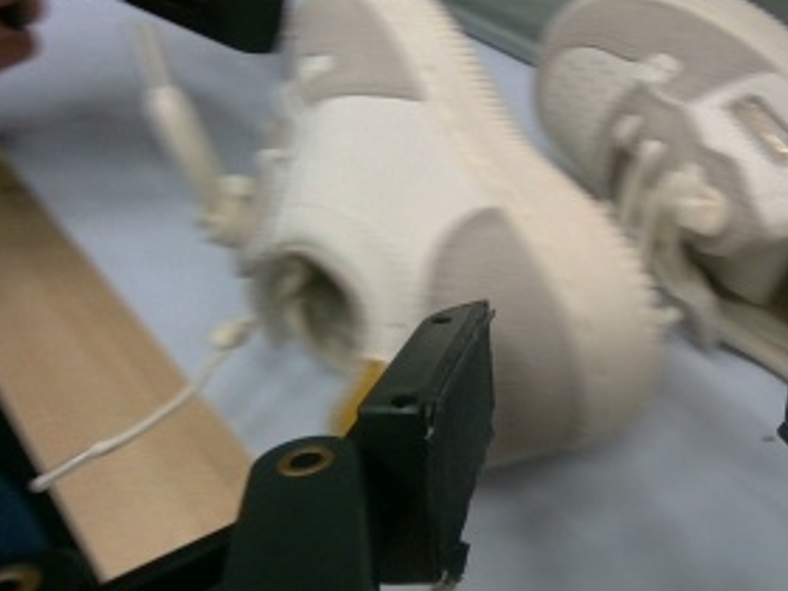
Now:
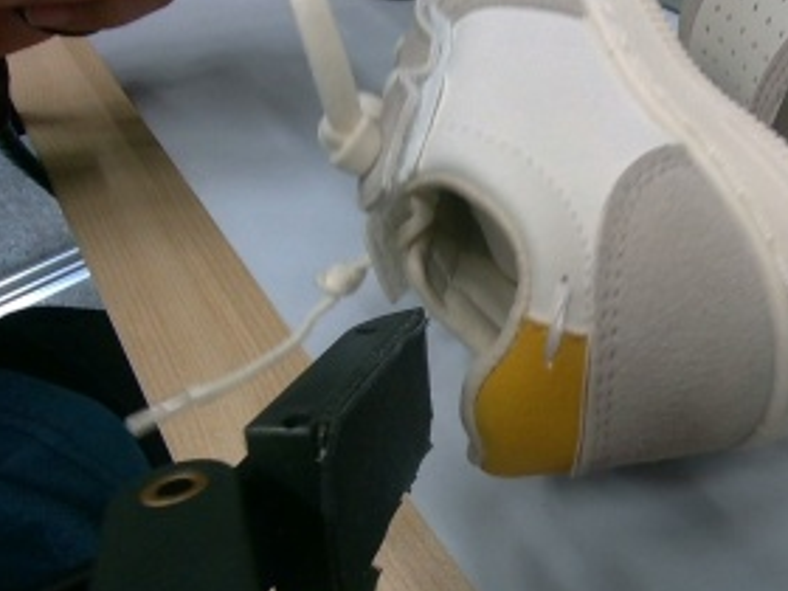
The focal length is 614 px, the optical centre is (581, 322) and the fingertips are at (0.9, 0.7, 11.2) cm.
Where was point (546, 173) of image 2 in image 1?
[384, 238]
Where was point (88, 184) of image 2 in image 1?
out of view
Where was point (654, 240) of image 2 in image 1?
[472, 287]
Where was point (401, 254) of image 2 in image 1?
[280, 308]
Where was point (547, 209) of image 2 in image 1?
[383, 268]
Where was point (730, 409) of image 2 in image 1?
[547, 416]
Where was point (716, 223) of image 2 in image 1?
[524, 269]
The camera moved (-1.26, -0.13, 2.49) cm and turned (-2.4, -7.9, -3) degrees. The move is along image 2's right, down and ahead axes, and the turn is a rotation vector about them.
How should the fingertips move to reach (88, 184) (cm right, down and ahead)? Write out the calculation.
In image 1: out of view, so can't triangulate
Depth by eye ~ 21.4 cm
Right of the camera ~ -17.4 cm
Down from the camera ~ -4.9 cm
From the fingertips = (right, down, depth) - fingertips = (-17.4, -4.9, 21.4) - (0.9, 0.7, 11.2) = (-18.3, -5.6, 10.2) cm
Between the fingers? no
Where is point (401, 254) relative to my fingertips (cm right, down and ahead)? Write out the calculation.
In image 1: (280, 308)
Lens distortion: small
Without the rotation = (280, 308) rotated by (2.4, 7.9, 3) degrees = (380, 271)
Parallax in x = 380 - 401 = -21 px
Pixels from centre = 380 - 581 = -201 px
Depth = (focal length * move right - pixels from centre * move ahead) / parallax = (614 * (-1.26) - (-201) * 2.49) / (-21) = (-773.64 - (-500.49)) / (-21) = -273.15 / (-21) = 13.0 cm
Right of the camera = (x - centre x) * depth / focal length = (401 - 581) * 13.0 / 614 = -3.8 cm
Down from the camera = (y - centre y) * depth / focal length = (254 - 322) * 13.0 / 614 = -1.4 cm
From the fingertips = (right, down, depth) - fingertips = (-3.8, -1.4, 13.0) - (0.9, 0.7, 11.2) = (-4.7, -2.1, 1.8) cm
Between the fingers? no
